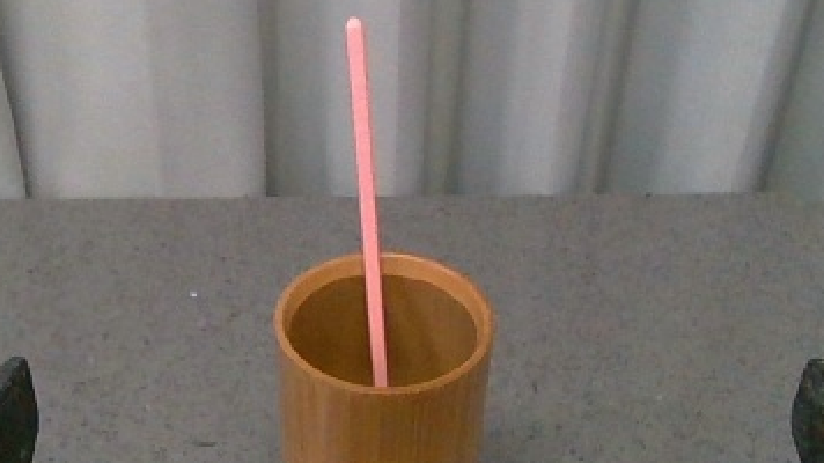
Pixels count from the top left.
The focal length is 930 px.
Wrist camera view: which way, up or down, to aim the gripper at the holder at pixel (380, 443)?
down

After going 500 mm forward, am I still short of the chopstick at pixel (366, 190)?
no

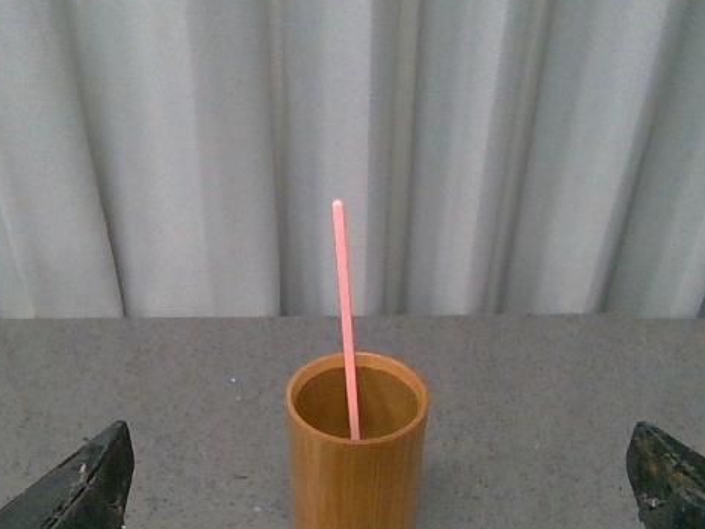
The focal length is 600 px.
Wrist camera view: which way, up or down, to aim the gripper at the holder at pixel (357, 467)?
down

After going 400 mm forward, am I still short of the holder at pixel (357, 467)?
no

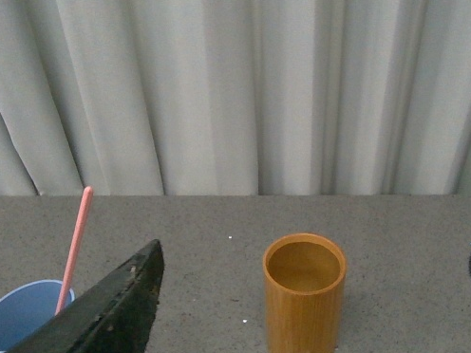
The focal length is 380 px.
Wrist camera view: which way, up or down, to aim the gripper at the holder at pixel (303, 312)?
down

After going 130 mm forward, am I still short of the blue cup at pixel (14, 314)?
yes

